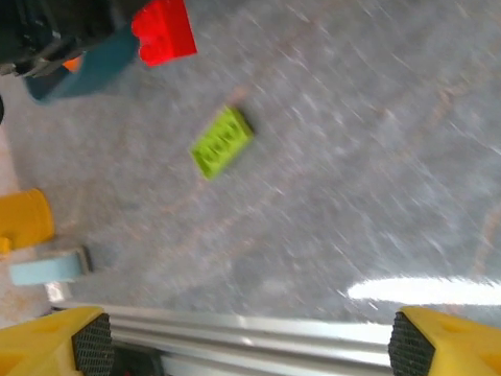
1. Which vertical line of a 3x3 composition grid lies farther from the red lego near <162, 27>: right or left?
right
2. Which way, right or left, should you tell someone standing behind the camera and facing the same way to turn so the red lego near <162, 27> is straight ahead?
left
